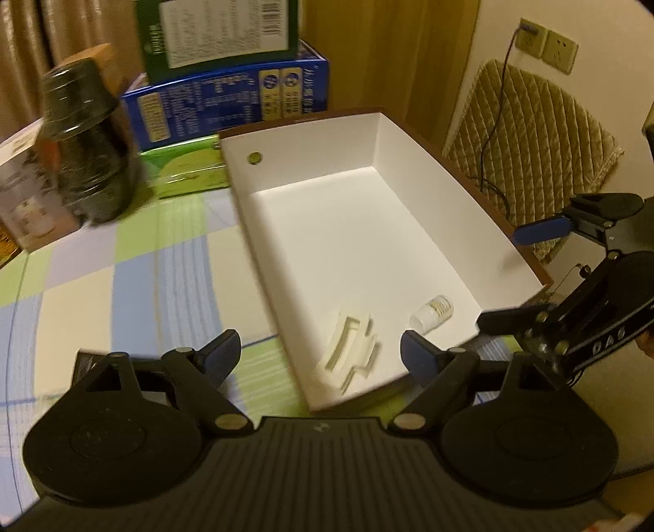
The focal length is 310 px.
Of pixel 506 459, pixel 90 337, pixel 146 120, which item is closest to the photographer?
pixel 506 459

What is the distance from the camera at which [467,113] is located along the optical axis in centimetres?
68.4

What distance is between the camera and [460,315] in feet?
1.11

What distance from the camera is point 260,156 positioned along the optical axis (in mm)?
397

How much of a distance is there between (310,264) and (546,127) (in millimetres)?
620

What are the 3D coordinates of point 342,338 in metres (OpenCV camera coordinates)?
(0.019, 0.075, 0.297)

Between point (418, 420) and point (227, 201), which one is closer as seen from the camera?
point (418, 420)

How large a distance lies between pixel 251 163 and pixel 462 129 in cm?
62.1

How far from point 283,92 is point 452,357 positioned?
14.95 inches

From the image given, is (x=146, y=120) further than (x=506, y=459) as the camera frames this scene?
Yes

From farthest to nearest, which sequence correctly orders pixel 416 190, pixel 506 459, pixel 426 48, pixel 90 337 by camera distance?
pixel 426 48 → pixel 416 190 → pixel 90 337 → pixel 506 459

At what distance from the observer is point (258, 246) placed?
0.38 metres

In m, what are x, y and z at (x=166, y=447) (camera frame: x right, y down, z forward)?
(-0.032, 0.037, 0.047)

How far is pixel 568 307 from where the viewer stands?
125 millimetres

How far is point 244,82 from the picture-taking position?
329mm

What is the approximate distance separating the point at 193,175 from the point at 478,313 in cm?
43.3

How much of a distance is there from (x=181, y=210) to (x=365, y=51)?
502mm

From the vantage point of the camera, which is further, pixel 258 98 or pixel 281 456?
pixel 258 98

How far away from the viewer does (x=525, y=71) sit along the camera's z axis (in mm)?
503

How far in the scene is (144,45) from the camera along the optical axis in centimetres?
24.3

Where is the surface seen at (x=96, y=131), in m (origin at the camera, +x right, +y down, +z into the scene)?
(-0.307, -0.177, 0.299)

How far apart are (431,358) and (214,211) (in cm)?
38.9

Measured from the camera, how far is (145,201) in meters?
0.43
